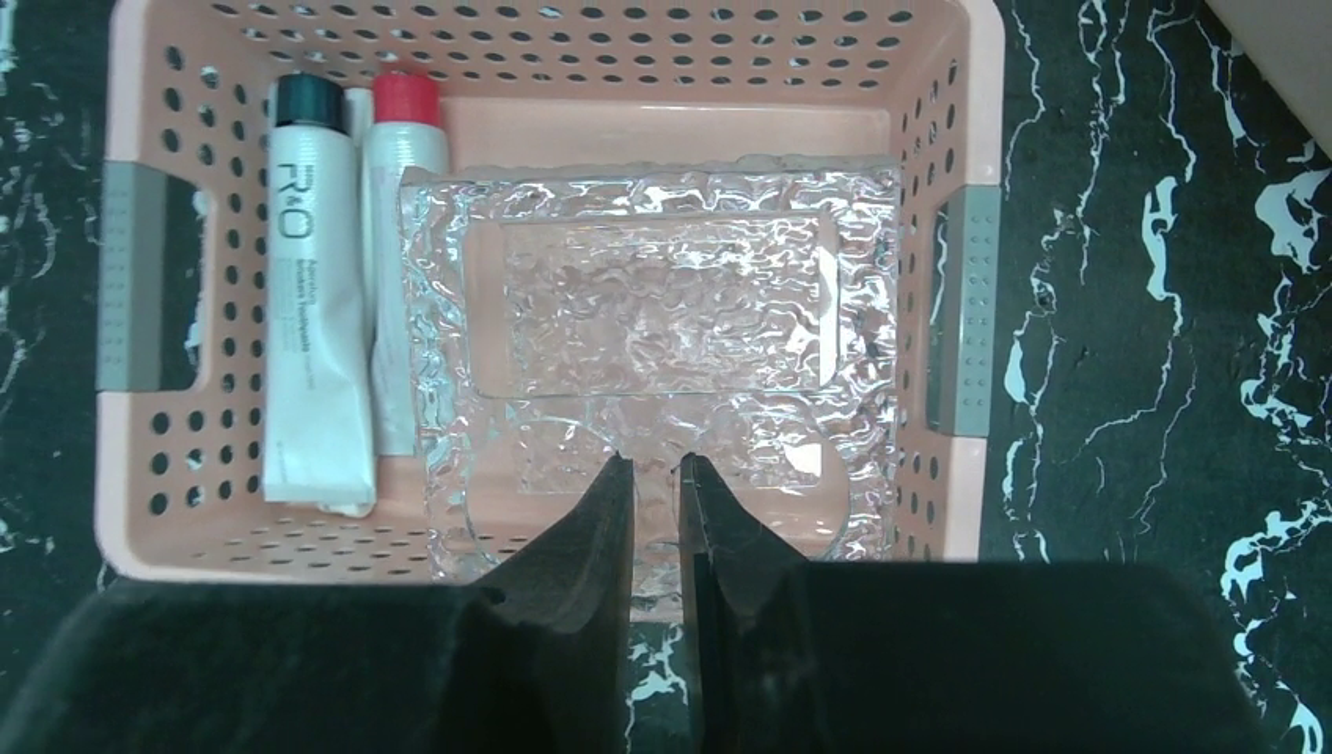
**Question:** please estimate depth for the pink basket
Round it.
**Answer:** 0.28 metres

**Question:** How much length does the white toothpaste tube at (316, 399) have? Round it.
**Answer:** 0.17 metres

